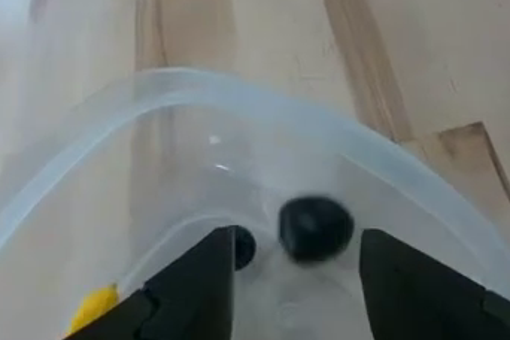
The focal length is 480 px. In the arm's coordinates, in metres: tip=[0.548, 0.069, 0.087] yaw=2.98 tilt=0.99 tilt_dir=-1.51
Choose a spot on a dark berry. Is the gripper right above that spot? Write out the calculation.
Dark berry: at (316, 227)
Going straight down, the gripper lands at: (346, 323)
Gap right in the image ≈ -0.005 m
Gap up in the image ≈ 0.028 m
Image right, in the arm's axes = (cos(yaw), sin(yaw)) = (cos(2.98), sin(2.98)) = (-0.987, 0.161)
Image up, in the arm's axes = (-sin(yaw), cos(yaw)) = (-0.161, -0.987)
Move = gap right · image right + gap up · image up = -0.005 · (-0.987, 0.161) + 0.028 · (-0.161, -0.987) = (0.000, -0.028) m
Goal = tip + move = (0.548, 0.069) + (0.000, -0.028) = (0.548, 0.041) m
Length of the move = √(0.000² + (-0.028)²) = 0.028 m
Lined up (within 0.02 m)? 0.028 ≥ 0.02, so no
